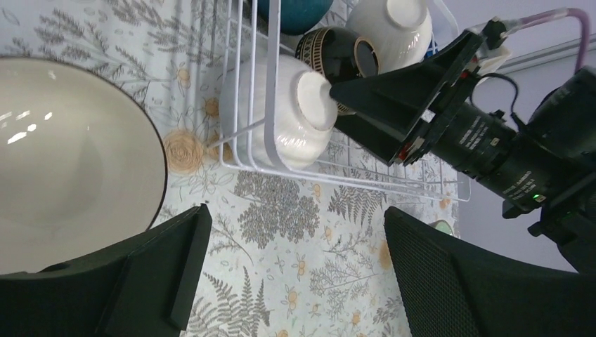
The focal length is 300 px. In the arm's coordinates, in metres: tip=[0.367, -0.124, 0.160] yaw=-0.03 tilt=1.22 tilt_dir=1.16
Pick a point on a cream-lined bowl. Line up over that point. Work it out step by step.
Cream-lined bowl: at (83, 161)
Where the gripper would land: (169, 216)
Gap right in the picture ~ -0.065 m
Gap up in the picture ~ 0.037 m
Picture right, in the arm's axes = (cos(yaw), sin(yaw)) = (cos(-0.03), sin(-0.03)) = (1.000, -0.030)
Picture up, in the arm's axes = (-sin(yaw), cos(yaw)) = (0.030, 1.000)
Move = gap right * picture right + gap up * picture up = -0.065 * (1.000, -0.030) + 0.037 * (0.030, 1.000) = (-0.064, 0.039) m
Goal = tip + move = (0.367, -0.124) + (-0.064, 0.039) = (0.303, -0.085) m
Length of the move = sqrt((-0.064)**2 + 0.039**2) = 0.075 m
Lined up before moving (within 0.02 m)? 0.075 >= 0.02, so no
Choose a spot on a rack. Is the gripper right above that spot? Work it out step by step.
Rack: at (346, 168)
Where the gripper would land: (169, 216)
Gap right in the picture ~ 0.249 m
Gap up in the picture ~ 0.076 m
Picture right, in the arm's axes = (cos(yaw), sin(yaw)) = (cos(-0.03), sin(-0.03)) = (1.000, -0.030)
Picture up, in the arm's axes = (-sin(yaw), cos(yaw)) = (0.030, 1.000)
Move = gap right * picture right + gap up * picture up = 0.249 * (1.000, -0.030) + 0.076 * (0.030, 1.000) = (0.251, 0.069) m
Goal = tip + move = (0.367, -0.124) + (0.251, 0.069) = (0.618, -0.055) m
Length of the move = sqrt(0.251**2 + 0.069**2) = 0.260 m
Lined up (within 0.02 m)? 0.260 >= 0.02, so no
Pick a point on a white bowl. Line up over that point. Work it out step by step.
White bowl: at (305, 104)
Where the gripper would land: (169, 216)
Gap right in the picture ~ 0.065 m
Gap up in the picture ~ 0.090 m
Picture right, in the arm's axes = (cos(yaw), sin(yaw)) = (cos(-0.03), sin(-0.03)) = (1.000, -0.030)
Picture up, in the arm's axes = (-sin(yaw), cos(yaw)) = (0.030, 1.000)
Move = gap right * picture right + gap up * picture up = 0.065 * (1.000, -0.030) + 0.090 * (0.030, 1.000) = (0.068, 0.088) m
Goal = tip + move = (0.367, -0.124) + (0.068, 0.088) = (0.435, -0.036) m
Length of the move = sqrt(0.068**2 + 0.088**2) = 0.111 m
Lined up before moving (within 0.02 m)? 0.111 >= 0.02, so no
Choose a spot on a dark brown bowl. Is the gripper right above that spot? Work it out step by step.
Dark brown bowl: at (338, 53)
Where the gripper would land: (169, 216)
Gap right in the picture ~ 0.131 m
Gap up in the picture ~ 0.174 m
Picture right, in the arm's axes = (cos(yaw), sin(yaw)) = (cos(-0.03), sin(-0.03)) = (1.000, -0.030)
Picture up, in the arm's axes = (-sin(yaw), cos(yaw)) = (0.030, 1.000)
Move = gap right * picture right + gap up * picture up = 0.131 * (1.000, -0.030) + 0.174 * (0.030, 1.000) = (0.136, 0.170) m
Goal = tip + move = (0.367, -0.124) + (0.136, 0.170) = (0.503, 0.046) m
Length of the move = sqrt(0.136**2 + 0.170**2) = 0.218 m
Lined up (within 0.02 m)? 0.218 >= 0.02, so no
